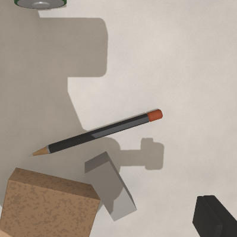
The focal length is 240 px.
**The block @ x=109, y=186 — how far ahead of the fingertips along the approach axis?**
63 mm.

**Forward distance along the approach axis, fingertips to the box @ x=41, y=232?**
56 mm.

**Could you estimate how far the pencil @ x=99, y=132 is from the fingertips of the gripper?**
84 mm.

